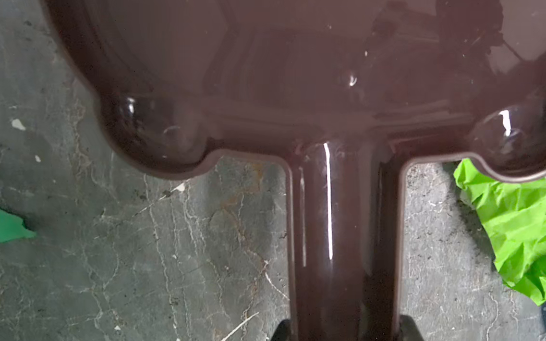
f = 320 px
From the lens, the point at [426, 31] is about 3 in away.
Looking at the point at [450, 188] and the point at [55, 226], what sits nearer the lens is the point at [450, 188].
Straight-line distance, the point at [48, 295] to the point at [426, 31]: 9 in.
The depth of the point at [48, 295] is 8 in.
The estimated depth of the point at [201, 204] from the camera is 7 in.
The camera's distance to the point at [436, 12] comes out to 3 in.
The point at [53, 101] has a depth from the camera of 7 in.
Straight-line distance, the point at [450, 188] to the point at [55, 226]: 8 in.
